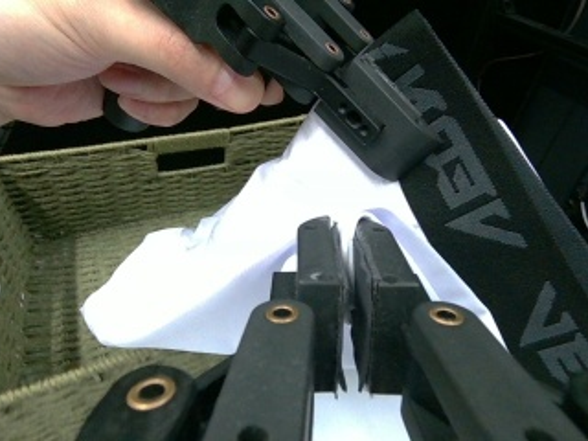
**Question:** Which of the waistband located at (x=482, y=193) or the slot handle located at (x=192, y=158) is the shorter distance from the camera? Return JSON.
**Answer:** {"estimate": "waistband"}

**Question:** Could you estimate how far the spot at (x=410, y=206) is from the camera? Give it in mm. Return JSON.
**Answer:** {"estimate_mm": 139}

**Question:** Quick one: the spot at (x=568, y=197) or the spot at (x=107, y=248), which is farther out from the camera? Return JSON.
**Answer:** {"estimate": "spot at (x=568, y=197)"}

**Question:** What's the depth of the spot at (x=10, y=33) in this frame? Give it in mm. Return JSON.
**Answer:** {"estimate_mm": 132}

